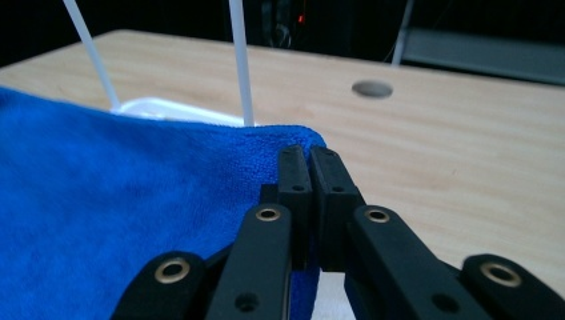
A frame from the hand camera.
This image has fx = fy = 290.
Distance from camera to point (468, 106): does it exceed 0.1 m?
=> yep
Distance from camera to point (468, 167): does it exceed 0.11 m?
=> yep
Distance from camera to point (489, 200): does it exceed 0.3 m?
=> nope
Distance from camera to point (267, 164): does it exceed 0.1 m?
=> yep
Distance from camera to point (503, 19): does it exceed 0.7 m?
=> yep
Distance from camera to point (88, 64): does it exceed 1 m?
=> nope
